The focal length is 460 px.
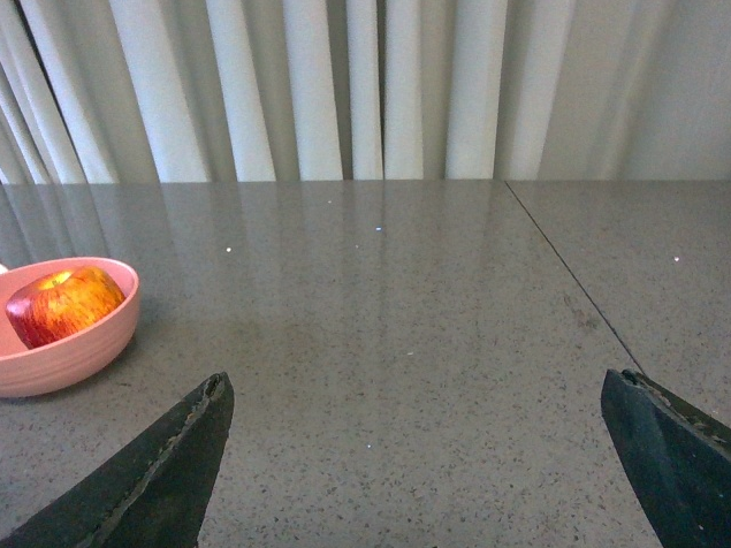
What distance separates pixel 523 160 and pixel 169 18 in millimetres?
543

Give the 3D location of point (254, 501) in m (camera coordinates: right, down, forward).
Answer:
(-0.060, 0.123, 0.245)

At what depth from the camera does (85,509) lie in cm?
6.2

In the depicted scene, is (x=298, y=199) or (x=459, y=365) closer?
(x=459, y=365)

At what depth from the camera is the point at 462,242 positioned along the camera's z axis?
52.4 centimetres

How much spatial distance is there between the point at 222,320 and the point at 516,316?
253mm

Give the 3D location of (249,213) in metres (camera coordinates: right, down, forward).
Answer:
(-0.152, -0.079, 0.602)

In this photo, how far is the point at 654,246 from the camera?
0.51m

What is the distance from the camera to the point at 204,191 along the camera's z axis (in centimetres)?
67.2

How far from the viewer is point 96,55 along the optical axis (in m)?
0.65

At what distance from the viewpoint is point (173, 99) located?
25.89 inches

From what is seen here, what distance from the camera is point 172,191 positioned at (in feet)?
2.21

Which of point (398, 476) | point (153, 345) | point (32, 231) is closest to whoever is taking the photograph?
point (398, 476)

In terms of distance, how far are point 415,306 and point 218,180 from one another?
47.6 centimetres

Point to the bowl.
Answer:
[67, 356]

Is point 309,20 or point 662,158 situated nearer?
point 309,20

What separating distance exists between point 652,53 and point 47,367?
80.0 centimetres

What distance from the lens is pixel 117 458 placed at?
2.80 inches
